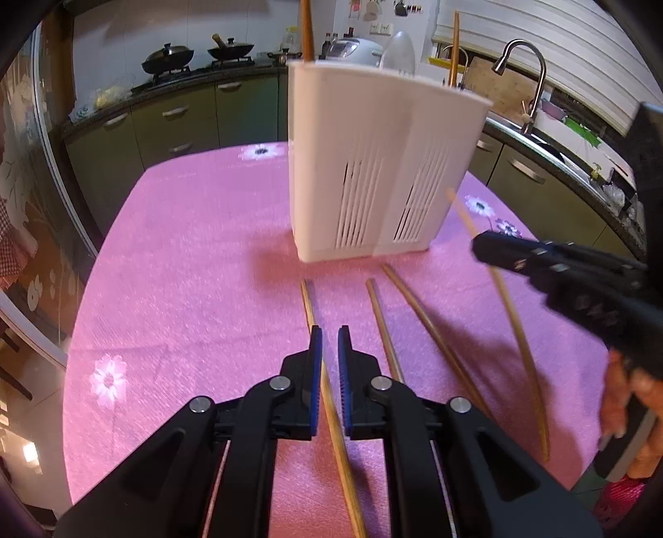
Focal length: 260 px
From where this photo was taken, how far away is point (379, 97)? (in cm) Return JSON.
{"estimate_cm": 11.8}

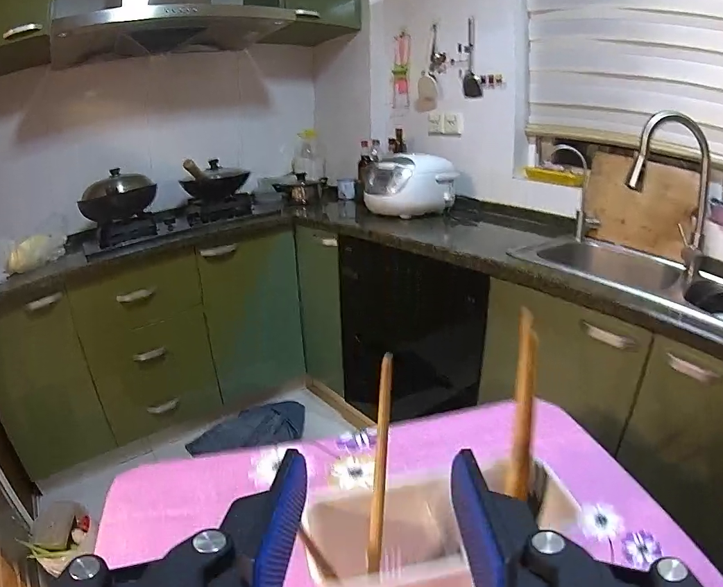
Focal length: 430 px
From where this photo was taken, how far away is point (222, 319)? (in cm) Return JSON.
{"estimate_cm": 154.9}

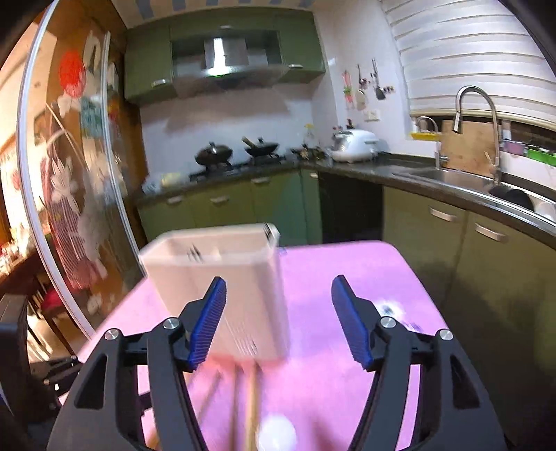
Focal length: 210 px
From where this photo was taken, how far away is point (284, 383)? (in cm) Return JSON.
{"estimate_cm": 19.5}

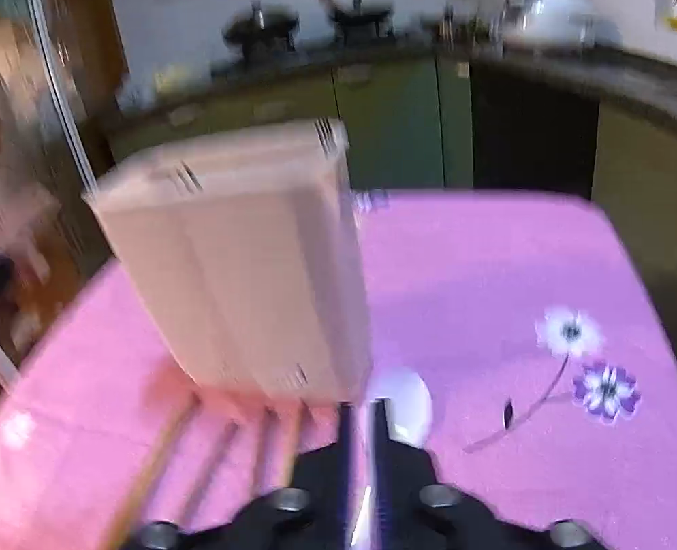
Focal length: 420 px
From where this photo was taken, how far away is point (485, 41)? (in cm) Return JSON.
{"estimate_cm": 143.6}

